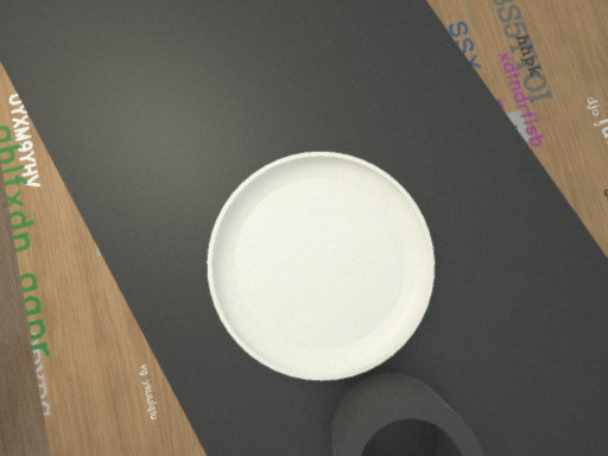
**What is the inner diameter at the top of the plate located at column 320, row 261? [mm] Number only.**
184

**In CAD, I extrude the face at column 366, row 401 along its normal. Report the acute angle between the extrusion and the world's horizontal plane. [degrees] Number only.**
0

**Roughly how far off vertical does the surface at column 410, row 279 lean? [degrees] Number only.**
69

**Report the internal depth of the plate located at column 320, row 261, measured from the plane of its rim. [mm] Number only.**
14

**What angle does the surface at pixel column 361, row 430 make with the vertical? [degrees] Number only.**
90

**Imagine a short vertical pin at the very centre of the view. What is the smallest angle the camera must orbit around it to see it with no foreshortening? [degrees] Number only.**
84

